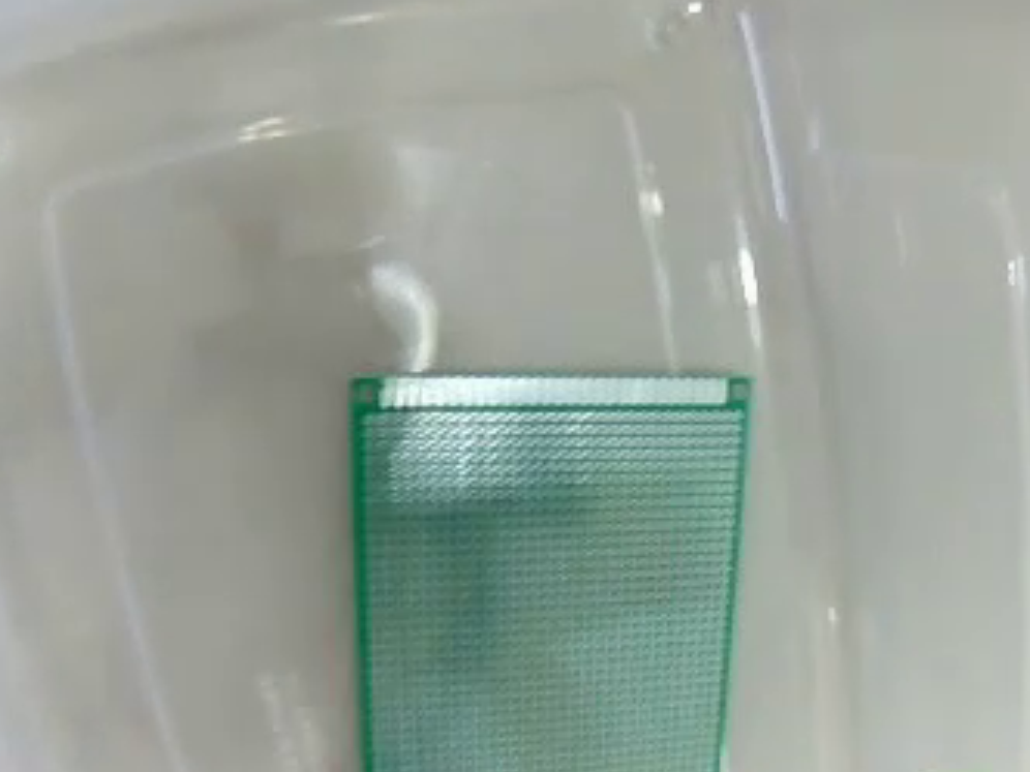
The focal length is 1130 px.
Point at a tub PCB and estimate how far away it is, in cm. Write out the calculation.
Pixel: (550, 630)
Opposite edges: (358, 643), (733, 643)
Apparent span = 733 − 358 = 375 px
Real span ≈ 8.1 cm
Distance = focal length × real span ÷ apparent span = 1130 × 8.1 ÷ 375 = 24.4 cm
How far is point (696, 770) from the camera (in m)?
0.253
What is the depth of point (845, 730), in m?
0.262
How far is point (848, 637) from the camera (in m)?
0.255
